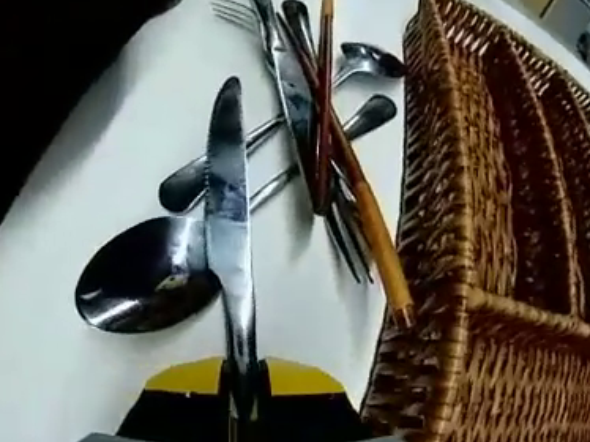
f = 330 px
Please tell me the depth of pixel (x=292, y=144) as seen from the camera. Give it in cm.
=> 17.2 cm.
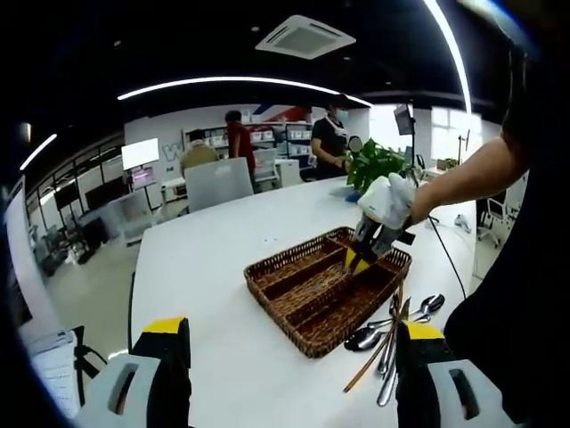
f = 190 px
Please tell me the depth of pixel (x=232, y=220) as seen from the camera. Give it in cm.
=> 80.8 cm.
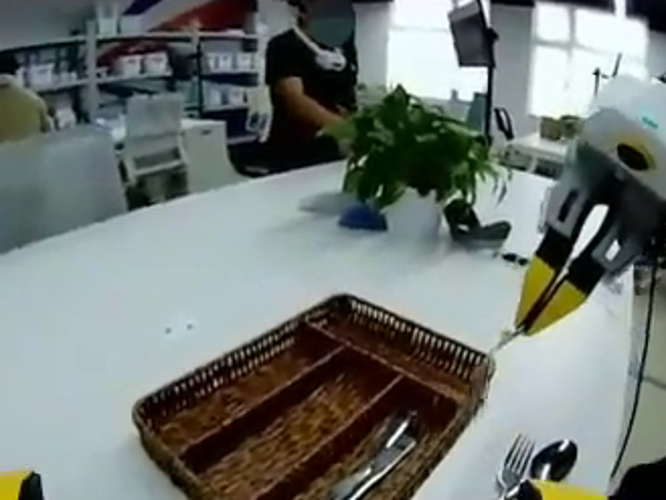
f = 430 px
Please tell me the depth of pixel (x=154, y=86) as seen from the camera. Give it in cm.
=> 471.7 cm.
